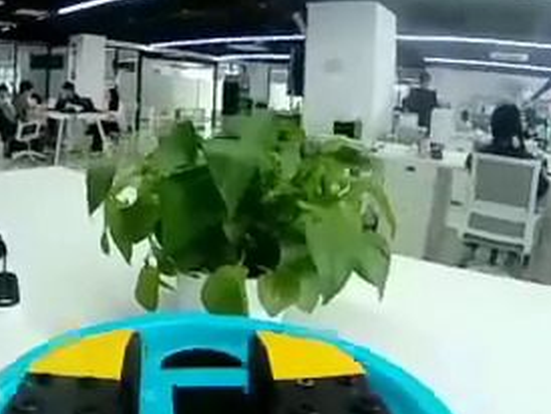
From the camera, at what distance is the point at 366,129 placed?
518.0 centimetres

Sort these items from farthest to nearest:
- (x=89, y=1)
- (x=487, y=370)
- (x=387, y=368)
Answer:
1. (x=89, y=1)
2. (x=487, y=370)
3. (x=387, y=368)

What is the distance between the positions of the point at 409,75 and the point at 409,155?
2.902 m

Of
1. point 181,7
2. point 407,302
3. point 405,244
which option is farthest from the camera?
point 181,7

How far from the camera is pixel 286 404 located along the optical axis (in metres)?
0.084

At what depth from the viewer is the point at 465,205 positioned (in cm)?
247.3

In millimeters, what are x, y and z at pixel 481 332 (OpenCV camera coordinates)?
(342, 209, 610)

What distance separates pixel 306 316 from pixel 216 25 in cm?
532.6

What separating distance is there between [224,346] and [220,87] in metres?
5.226

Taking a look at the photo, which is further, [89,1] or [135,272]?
[89,1]

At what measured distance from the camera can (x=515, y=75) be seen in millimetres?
4695

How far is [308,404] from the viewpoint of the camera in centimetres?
8.3

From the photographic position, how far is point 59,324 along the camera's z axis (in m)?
0.519

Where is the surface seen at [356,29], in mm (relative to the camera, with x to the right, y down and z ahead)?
(1128, -2209, 5027)

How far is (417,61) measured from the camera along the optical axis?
534.3 centimetres

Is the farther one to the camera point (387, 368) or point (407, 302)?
point (407, 302)

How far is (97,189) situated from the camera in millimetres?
441

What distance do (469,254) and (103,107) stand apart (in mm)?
4572

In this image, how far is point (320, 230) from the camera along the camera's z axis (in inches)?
17.12

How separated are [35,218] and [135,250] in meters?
0.326

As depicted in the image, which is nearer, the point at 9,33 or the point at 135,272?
the point at 135,272

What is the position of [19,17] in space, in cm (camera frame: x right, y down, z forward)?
(-348.2, -261.2, 462.0)

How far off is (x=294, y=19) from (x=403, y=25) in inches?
60.26
